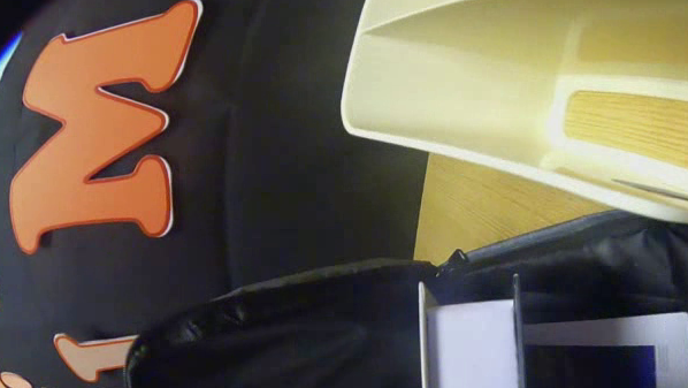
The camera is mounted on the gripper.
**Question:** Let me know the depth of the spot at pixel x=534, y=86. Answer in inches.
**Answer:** About 11.0 in.

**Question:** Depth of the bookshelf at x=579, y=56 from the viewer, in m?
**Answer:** Roughly 0.248 m from the viewpoint.

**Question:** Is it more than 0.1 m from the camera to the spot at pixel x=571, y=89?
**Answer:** Yep

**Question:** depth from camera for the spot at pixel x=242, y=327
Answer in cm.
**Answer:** I'd estimate 18.8 cm.

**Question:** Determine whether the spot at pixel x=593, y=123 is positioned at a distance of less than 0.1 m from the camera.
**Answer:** Nope

